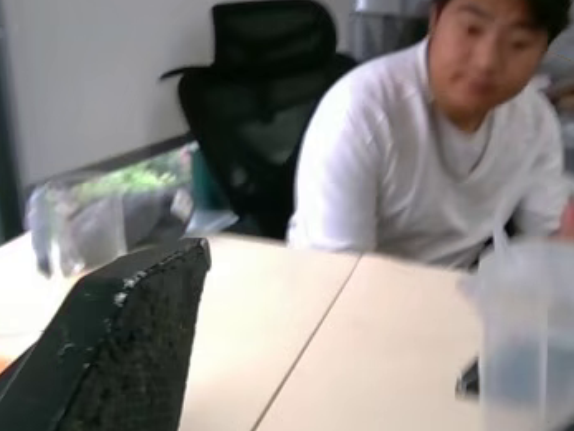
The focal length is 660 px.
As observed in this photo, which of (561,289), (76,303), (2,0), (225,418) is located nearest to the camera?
(76,303)

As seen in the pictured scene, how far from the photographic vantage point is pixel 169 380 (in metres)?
0.085

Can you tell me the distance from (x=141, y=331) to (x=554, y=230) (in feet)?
3.278

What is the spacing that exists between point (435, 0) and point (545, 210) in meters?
0.365

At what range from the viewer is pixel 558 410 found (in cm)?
18.7

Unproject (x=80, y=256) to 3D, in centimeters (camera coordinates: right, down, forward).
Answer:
(-18.0, 3.7, 59.8)

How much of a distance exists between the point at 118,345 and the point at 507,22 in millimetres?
819

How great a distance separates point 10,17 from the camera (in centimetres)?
102.5

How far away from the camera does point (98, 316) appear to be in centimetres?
7.2

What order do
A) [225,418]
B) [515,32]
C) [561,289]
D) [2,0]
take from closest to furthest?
1. [561,289]
2. [225,418]
3. [515,32]
4. [2,0]

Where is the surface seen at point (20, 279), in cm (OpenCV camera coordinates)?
(-25.6, 6.3, 66.5)

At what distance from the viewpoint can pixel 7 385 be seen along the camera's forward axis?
0.215ft

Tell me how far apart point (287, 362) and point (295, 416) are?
7.1cm

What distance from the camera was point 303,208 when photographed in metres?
0.937

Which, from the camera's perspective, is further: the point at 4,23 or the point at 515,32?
the point at 4,23

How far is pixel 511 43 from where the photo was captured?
31.66 inches

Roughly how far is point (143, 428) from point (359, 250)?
861 mm

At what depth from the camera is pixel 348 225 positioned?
91.1cm

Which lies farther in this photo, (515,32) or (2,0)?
(2,0)

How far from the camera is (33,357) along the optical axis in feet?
0.223

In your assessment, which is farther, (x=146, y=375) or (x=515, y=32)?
(x=515, y=32)

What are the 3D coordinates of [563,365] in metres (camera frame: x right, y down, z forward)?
(0.081, 0.044, 0.183)
